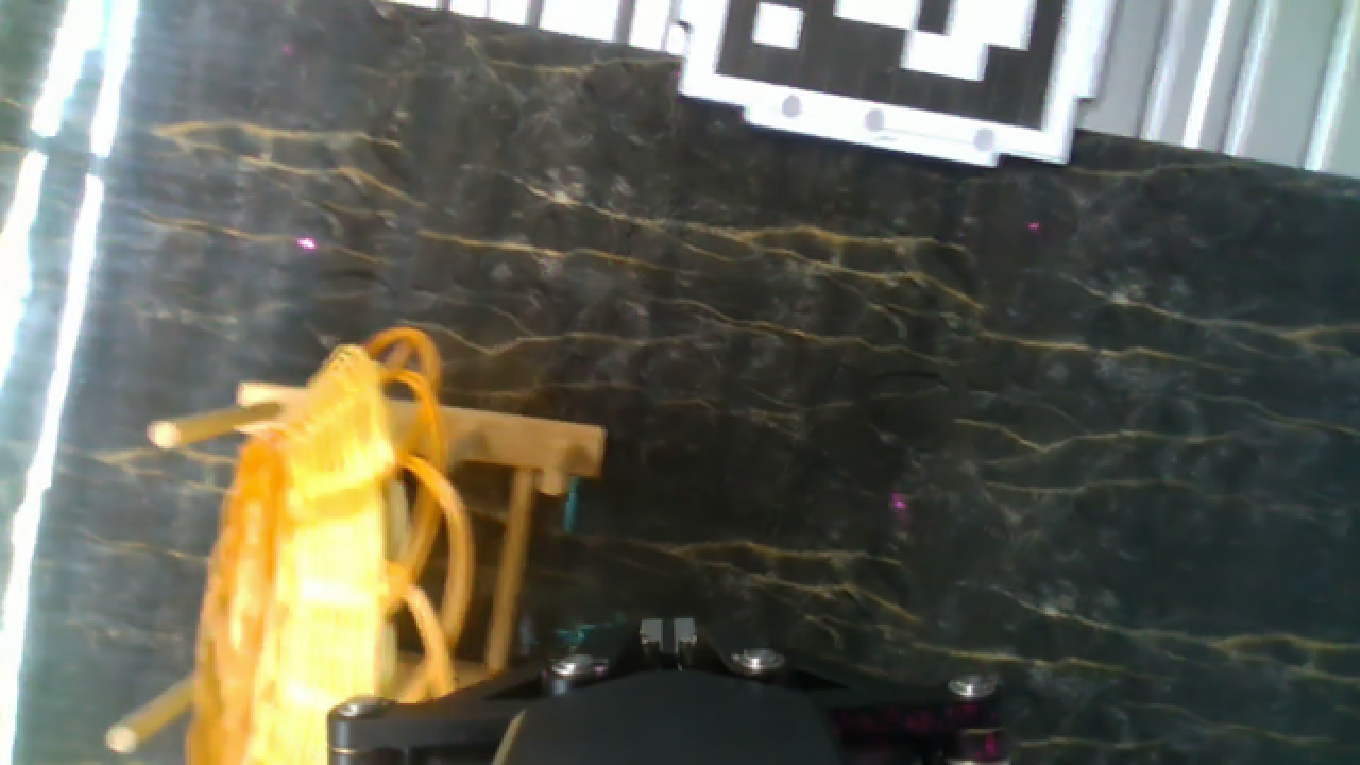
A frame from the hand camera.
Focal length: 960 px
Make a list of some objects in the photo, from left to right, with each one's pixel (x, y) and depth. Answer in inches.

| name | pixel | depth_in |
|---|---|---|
| yellow woven yarn | [302, 591] | 10.3 |
| wooden rack | [545, 455] | 16.3 |
| black white marker board | [967, 81] | 16.7 |

